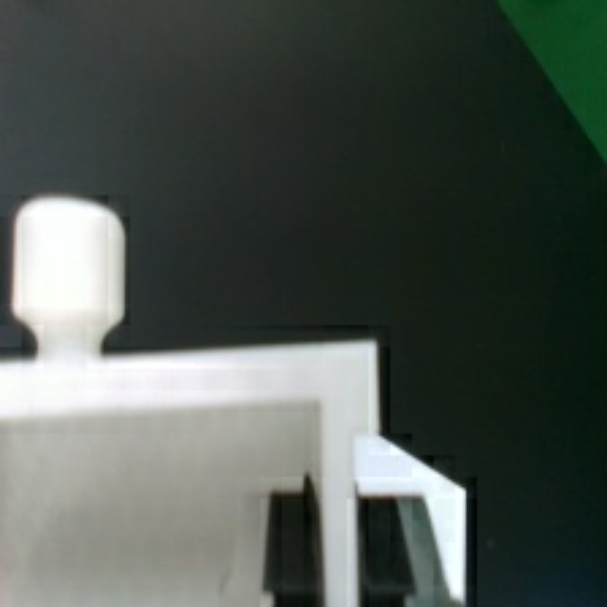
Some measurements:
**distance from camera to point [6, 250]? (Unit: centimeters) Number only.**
15

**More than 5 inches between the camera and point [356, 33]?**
Yep.

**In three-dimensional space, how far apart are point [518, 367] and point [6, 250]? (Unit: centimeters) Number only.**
31

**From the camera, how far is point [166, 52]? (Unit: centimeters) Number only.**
19

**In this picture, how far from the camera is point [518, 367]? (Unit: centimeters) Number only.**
31

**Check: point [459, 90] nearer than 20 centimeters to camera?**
Nope.

